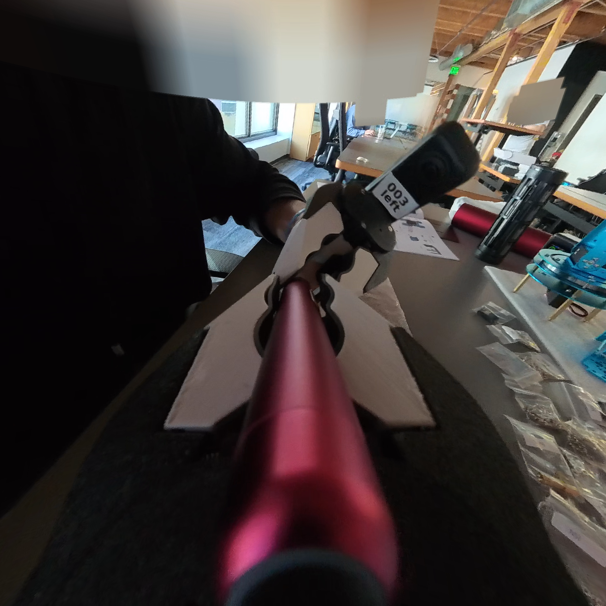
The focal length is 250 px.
**Question:** how far past the screwdriver at pixel (305,410) is the black bottle at pixel (518,216), depth-wise
A) 42.8 centimetres
B) 28.9 centimetres
**Answer:** A

**Question:** What depth does the camera see the booklet at pixel (423,239) at?
A) 35.4 centimetres
B) 57.2 centimetres
**Answer:** B

**Question:** Camera-wise, the blue assembly at pixel (583,255) or the red cylinder at pixel (475,218), which is closer?
A) the blue assembly
B) the red cylinder
**Answer:** A

**Question:** Measure how far the red cylinder at pixel (475,218) and the booklet at pixel (423,239) are from each other.
A) 19.0 centimetres
B) 56.3 centimetres
C) 32.7 centimetres
**Answer:** A

**Question:** Could you figure out which of pixel (579,470) and pixel (206,591) is farther away?
A) pixel (579,470)
B) pixel (206,591)
**Answer:** A

**Question:** How far is pixel (367,314) from where the picture was taken?
A) 3.2 centimetres
B) 10.1 centimetres
C) 5.7 centimetres
**Answer:** B

